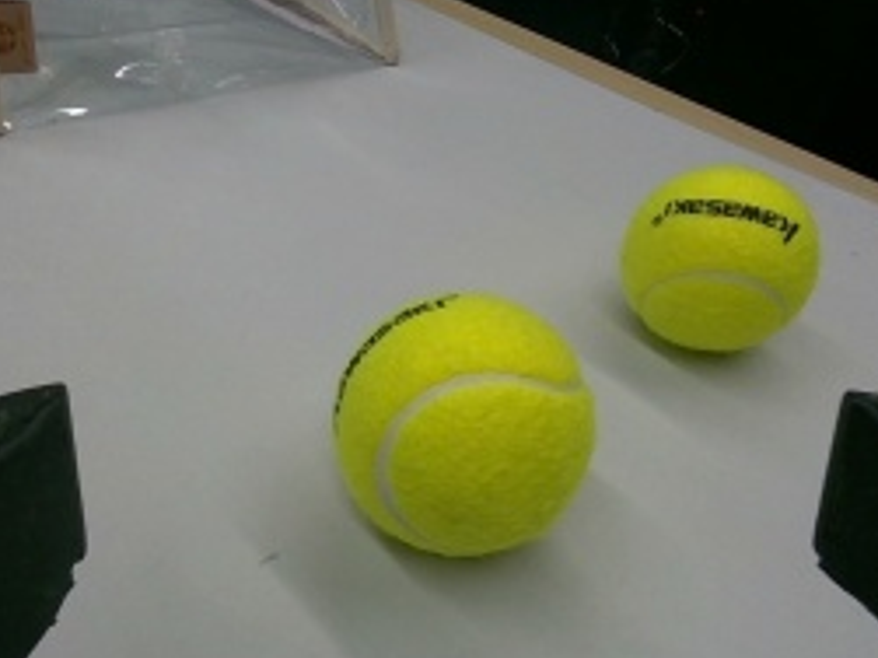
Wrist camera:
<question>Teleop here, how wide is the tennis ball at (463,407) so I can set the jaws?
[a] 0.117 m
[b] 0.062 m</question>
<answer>b</answer>
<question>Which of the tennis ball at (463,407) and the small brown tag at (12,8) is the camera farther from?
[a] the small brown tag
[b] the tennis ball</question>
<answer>a</answer>
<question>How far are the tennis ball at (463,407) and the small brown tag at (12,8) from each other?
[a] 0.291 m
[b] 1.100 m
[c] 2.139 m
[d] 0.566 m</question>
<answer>a</answer>
